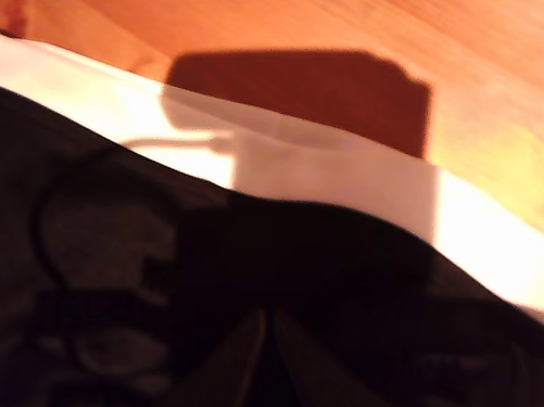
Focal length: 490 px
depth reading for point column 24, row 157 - 8.3 inches
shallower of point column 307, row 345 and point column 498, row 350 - Point column 307, row 345
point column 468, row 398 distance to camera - 6.7 inches
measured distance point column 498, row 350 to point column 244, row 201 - 4.2 inches
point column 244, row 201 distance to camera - 7.8 inches
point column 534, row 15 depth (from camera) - 7.3 inches
